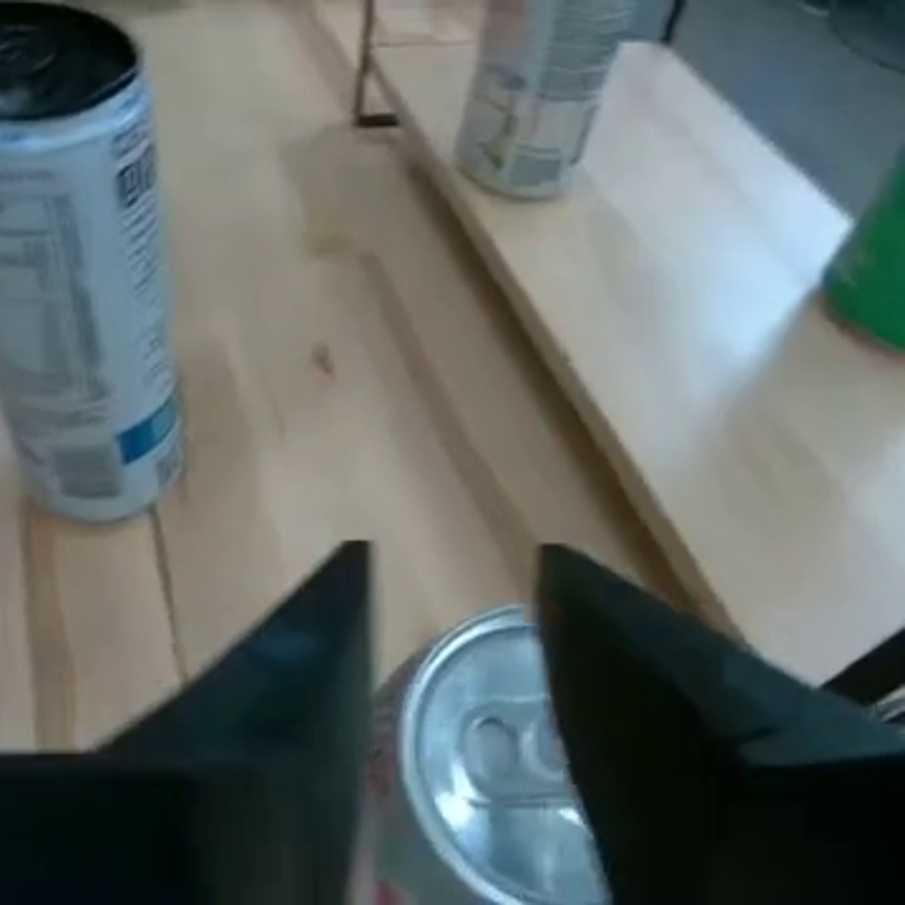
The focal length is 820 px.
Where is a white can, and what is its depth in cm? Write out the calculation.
Pixel: (549, 38)
Endpoints: (476, 74), (596, 104)
Span in pixels = sqrt((596 - 476)^2 + (104 - 74)^2) = 124 px
Actual span: about 5.2 cm
Distance from the camera = focal length * actual span / span in pixels = 820 * 5.2 / 124 = 34.4 cm
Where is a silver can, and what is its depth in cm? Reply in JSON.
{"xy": [26, 99], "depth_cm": 17.9}
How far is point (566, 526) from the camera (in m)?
0.316
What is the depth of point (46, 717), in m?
0.245
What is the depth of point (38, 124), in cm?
17.8
